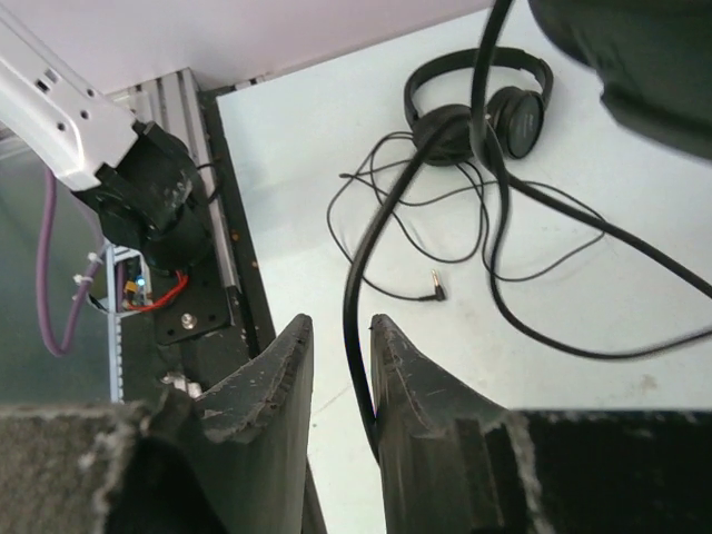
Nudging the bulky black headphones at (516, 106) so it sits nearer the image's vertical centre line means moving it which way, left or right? left
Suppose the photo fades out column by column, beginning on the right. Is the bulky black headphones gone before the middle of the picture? yes
